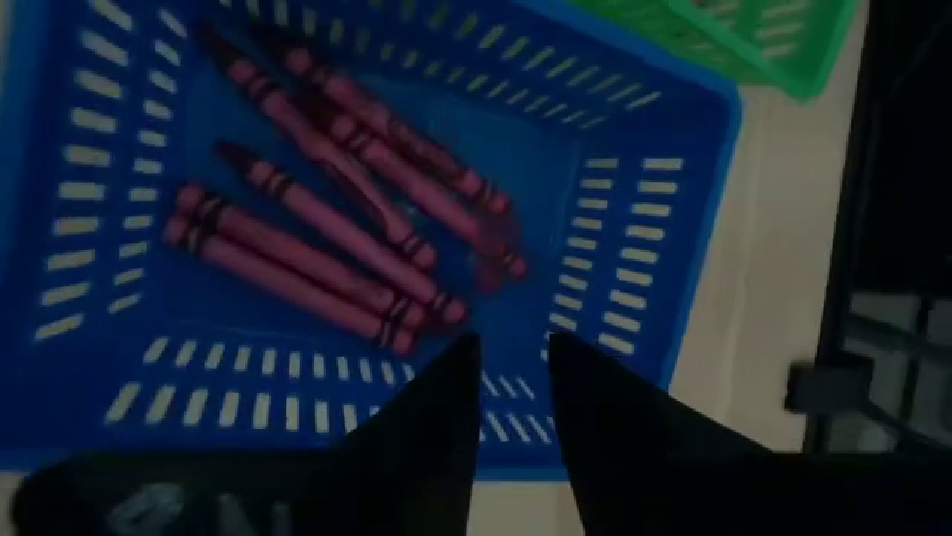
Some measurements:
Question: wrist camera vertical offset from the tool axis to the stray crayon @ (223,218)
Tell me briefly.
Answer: Looks like 0.024m up.

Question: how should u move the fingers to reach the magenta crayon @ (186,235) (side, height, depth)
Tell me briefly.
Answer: The move is 0.090m to the left, 0.020m up and 0.029m forward.

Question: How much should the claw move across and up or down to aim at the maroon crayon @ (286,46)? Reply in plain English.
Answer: Needs 0.063m to the left and 0.069m up to point at the maroon crayon @ (286,46).

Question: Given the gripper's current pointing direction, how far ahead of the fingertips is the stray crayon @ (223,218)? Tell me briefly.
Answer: 0.033m ahead.

